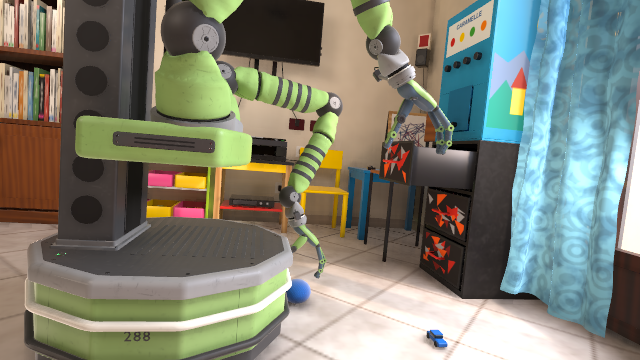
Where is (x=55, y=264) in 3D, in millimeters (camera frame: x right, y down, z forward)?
(-520, 166, 699)

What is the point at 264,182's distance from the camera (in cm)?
252.1

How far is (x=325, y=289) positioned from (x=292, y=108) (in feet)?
2.279

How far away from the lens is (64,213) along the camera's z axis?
79.6cm

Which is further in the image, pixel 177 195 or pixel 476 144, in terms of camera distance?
pixel 177 195

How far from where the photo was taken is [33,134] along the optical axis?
1.935 metres

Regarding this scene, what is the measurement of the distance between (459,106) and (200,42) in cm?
117.6

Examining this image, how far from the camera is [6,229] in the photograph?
1820mm

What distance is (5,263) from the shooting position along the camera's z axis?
53.74 inches

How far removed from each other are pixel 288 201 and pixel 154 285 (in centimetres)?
58.5

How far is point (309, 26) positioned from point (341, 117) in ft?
2.117

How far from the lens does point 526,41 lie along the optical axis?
4.405 feet

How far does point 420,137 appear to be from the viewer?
2359mm

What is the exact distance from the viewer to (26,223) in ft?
6.455

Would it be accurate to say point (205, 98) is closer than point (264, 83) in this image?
Yes

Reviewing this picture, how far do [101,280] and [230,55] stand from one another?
6.322 feet

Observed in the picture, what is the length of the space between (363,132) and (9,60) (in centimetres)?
227.9

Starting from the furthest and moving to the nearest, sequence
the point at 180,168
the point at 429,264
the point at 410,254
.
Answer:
1. the point at 180,168
2. the point at 410,254
3. the point at 429,264

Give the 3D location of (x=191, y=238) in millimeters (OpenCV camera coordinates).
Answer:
(-351, 160, 969)

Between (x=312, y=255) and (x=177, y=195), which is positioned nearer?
(x=312, y=255)

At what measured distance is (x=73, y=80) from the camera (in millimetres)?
776

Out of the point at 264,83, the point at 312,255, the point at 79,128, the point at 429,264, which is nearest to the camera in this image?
the point at 79,128

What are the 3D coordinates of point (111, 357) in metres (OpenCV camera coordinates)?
(-0.393, 0.334, 0.669)
